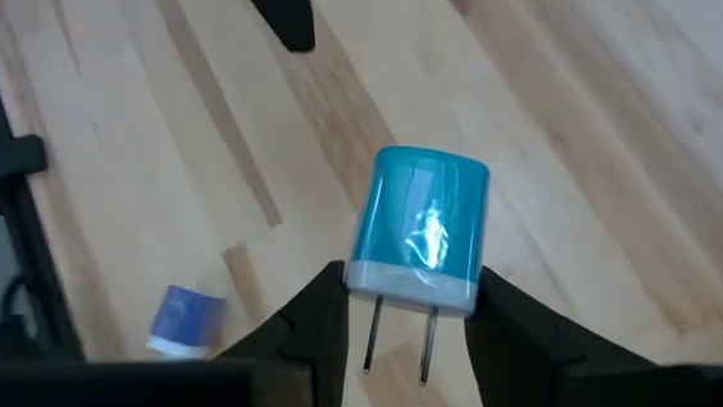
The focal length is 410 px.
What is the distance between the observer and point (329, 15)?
0.299 meters

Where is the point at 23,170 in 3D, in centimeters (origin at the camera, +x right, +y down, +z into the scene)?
(-22.1, -2.2, 27.1)

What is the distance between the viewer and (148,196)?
0.881 feet

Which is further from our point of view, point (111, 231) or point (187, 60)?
point (187, 60)

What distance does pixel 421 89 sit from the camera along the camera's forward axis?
0.281 meters

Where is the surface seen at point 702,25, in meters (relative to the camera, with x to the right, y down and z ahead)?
(0.239, -0.124, 0.285)

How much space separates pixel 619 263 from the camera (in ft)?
0.800

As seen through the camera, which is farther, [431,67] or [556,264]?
[431,67]

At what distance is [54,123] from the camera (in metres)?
0.286

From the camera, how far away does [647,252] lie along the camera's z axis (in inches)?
9.65

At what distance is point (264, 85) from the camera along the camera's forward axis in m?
0.287

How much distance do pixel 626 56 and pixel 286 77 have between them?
235 millimetres

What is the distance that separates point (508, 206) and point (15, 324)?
0.303m

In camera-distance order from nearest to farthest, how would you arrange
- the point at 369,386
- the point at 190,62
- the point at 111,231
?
the point at 369,386 → the point at 111,231 → the point at 190,62

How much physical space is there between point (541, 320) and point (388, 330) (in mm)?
177

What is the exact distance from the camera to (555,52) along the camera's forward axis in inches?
11.18

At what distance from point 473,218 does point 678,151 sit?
25.6cm

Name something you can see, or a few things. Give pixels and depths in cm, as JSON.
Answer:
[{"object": "teal plug adapter", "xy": [421, 229], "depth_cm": 8.3}]
